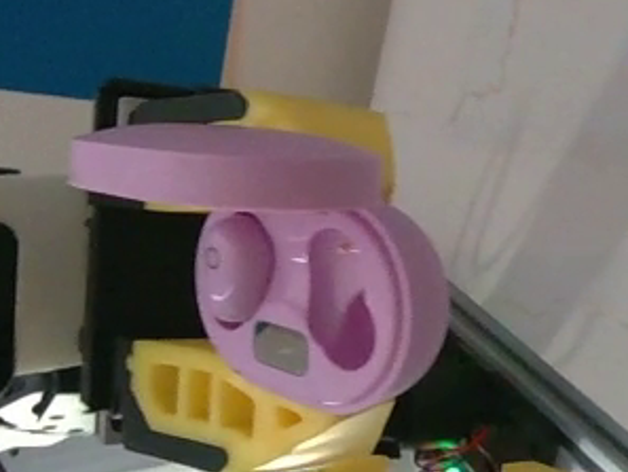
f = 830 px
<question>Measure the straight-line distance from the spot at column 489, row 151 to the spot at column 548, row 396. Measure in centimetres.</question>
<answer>roughly 18.0cm</answer>
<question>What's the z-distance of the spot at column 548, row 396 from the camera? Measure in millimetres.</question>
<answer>Its depth is about 517mm.</answer>
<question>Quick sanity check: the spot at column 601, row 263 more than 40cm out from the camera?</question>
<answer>yes</answer>
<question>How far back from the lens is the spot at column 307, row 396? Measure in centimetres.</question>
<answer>Roughly 15.5cm from the viewpoint.</answer>
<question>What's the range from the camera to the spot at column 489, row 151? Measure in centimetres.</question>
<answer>It's 58.9cm away.</answer>
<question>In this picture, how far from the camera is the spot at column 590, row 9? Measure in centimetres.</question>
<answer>About 49.3cm.</answer>
